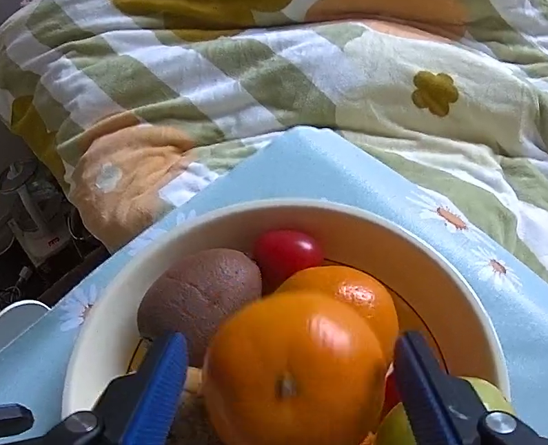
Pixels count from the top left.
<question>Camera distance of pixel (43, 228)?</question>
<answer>102.4 cm</answer>
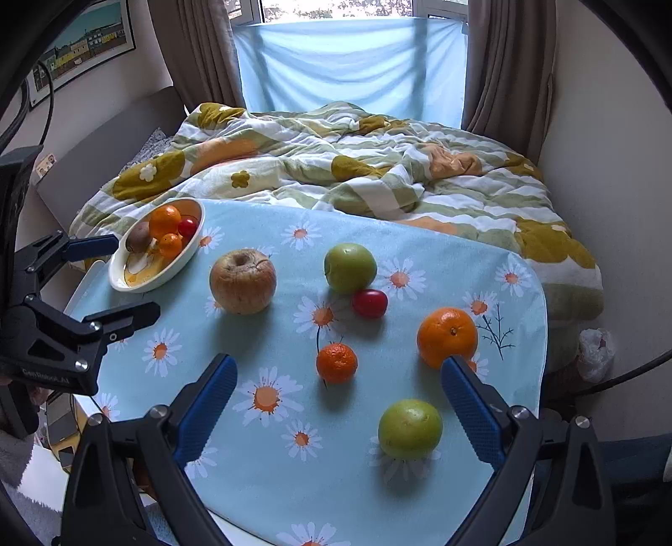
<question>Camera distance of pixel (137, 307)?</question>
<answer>9.3 cm</answer>
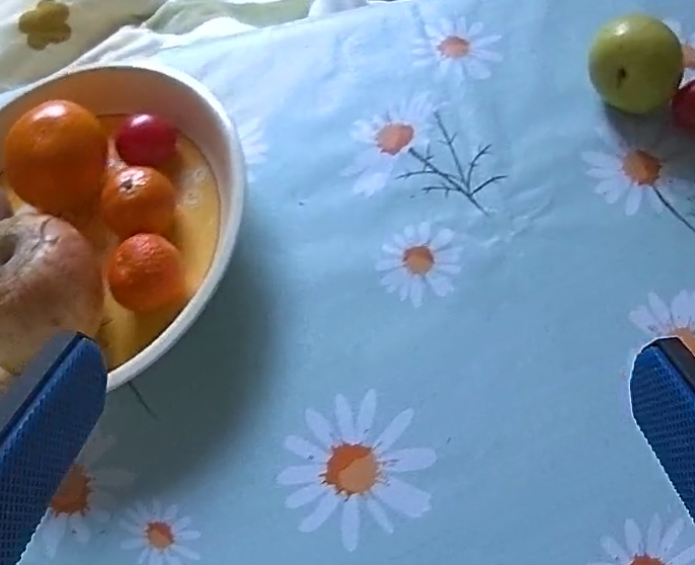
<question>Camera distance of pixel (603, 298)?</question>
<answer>27.6 cm</answer>
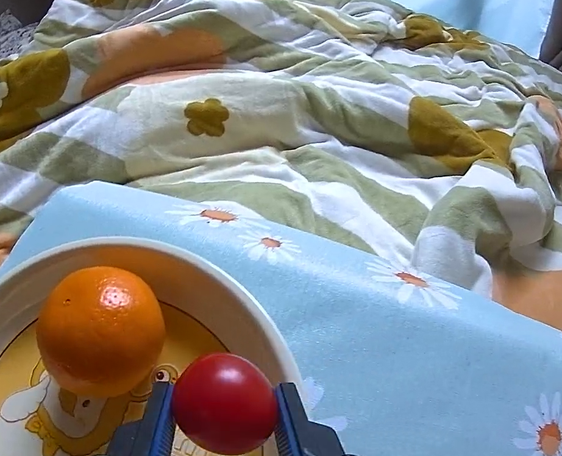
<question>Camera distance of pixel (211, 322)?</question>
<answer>16.3 cm</answer>
